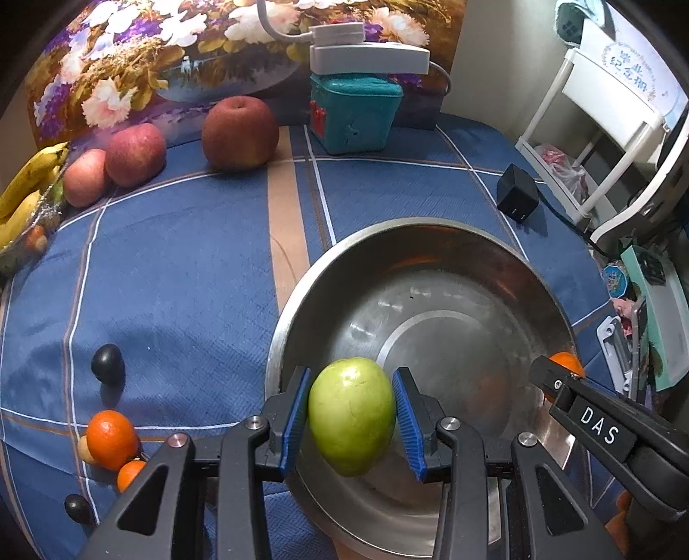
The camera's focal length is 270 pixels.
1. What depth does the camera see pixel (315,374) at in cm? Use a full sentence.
In this image, the depth of pixel (315,374) is roughly 14.6 cm.
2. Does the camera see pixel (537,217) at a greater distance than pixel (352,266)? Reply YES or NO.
YES
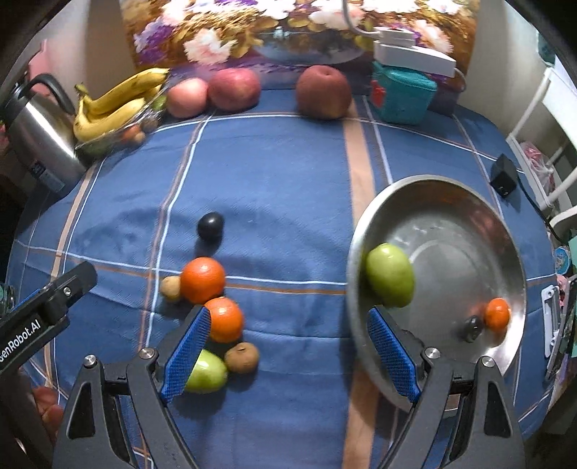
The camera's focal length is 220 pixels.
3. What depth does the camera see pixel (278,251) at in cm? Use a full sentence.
In this image, the depth of pixel (278,251) is roughly 18.9 cm.
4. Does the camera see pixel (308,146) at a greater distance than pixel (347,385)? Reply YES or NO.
YES
